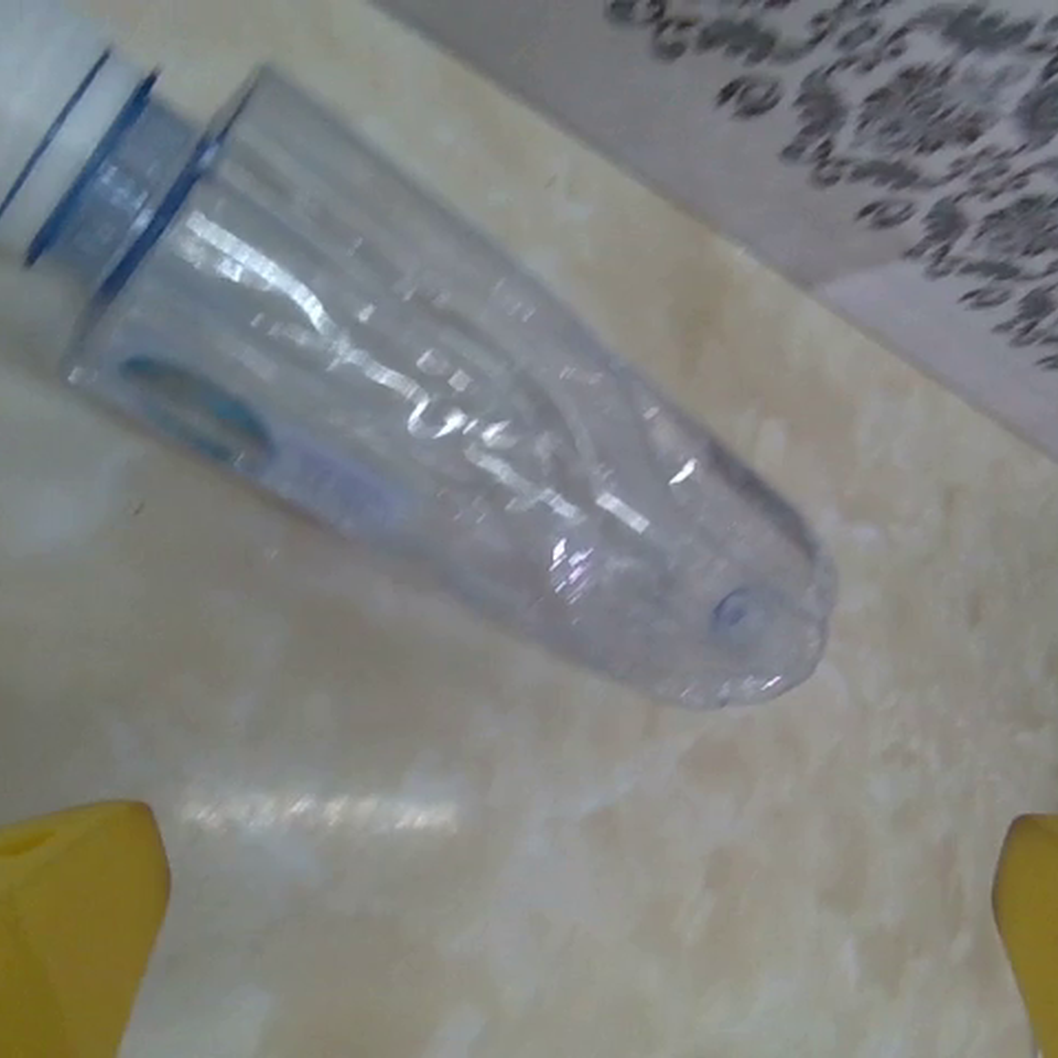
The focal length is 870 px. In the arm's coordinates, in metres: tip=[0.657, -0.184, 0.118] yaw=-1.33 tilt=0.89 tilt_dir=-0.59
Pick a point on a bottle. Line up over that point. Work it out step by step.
Bottle: pixel (296, 318)
Going straight down, the gripper lands at: (248, 752)
Error right in the picture ≈ -0.012 m, ignoring height (the point only appears right of the landing spot because of the viewpoint)
Error up in the picture ≈ 0.070 m
Picture right, in the arm's axes = (cos(yaw), sin(yaw)) = (cos(-1.33), sin(-1.33)) = (0.238, -0.971)
Picture up, in the arm's axes = (-sin(yaw), cos(yaw)) = (0.971, 0.238)
Move = error right * picture right + error up * picture up = -0.012 * (0.238, -0.971) + 0.070 * (0.971, 0.238) = (0.065, 0.028) m
New position = tip + move = (0.657, -0.184) + (0.065, 0.028) = (0.722, -0.156) m
Distance to move = sqrt(0.065^2 + 0.028^2) = 0.071 m
Lined up to begin with (within 0.02 m)? 0.071 >= 0.02, so no
